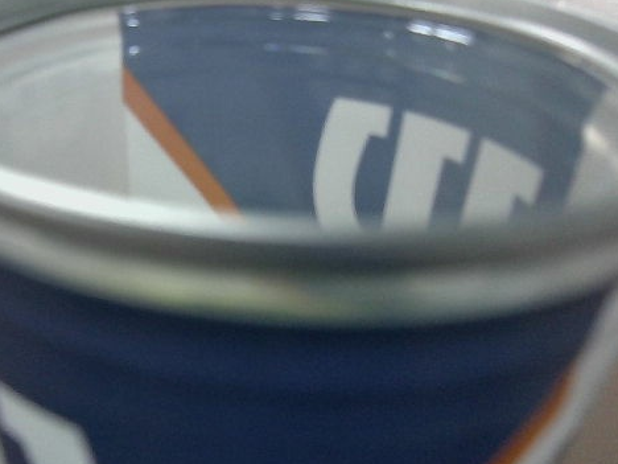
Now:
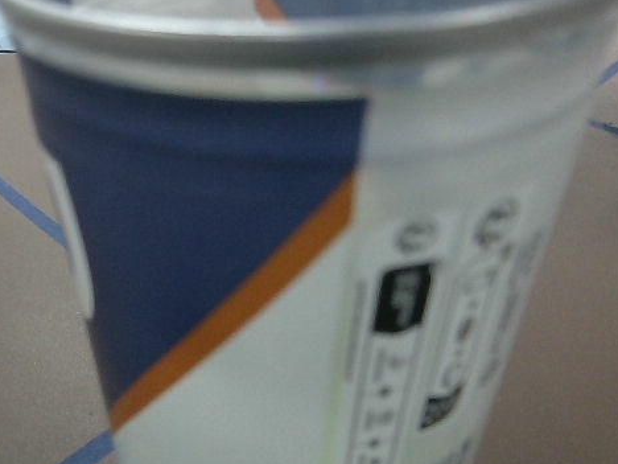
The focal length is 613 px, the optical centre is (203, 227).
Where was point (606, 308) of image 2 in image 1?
[617, 397]
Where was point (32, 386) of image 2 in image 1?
out of view
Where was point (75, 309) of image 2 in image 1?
hidden
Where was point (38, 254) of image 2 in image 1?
out of view
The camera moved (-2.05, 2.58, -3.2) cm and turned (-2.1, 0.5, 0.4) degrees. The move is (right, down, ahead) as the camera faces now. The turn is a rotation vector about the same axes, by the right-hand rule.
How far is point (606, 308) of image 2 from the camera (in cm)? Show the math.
Match in image 1: (617, 397)
Lens distortion: small
Corrected for the turn = (617, 397) rotated by (2.1, -0.5, -0.4) degrees = (607, 369)
Shift in y = 369 − 308 = 61 px
Pixels from centre = 369 − 227 = 142 px
Depth = (focal length × move down − pixels from centre × move ahead) ÷ shift = (613 × 2.58 − 142 × (-3.2)) ÷ 61 = (1581.54 − (-454.4)) ÷ 61 = 2035.94 ÷ 61 = 33.4 cm
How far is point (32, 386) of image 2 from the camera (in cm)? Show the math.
Match in image 1: out of view, so can't triangulate
Estimated depth ≈ 28.2 cm
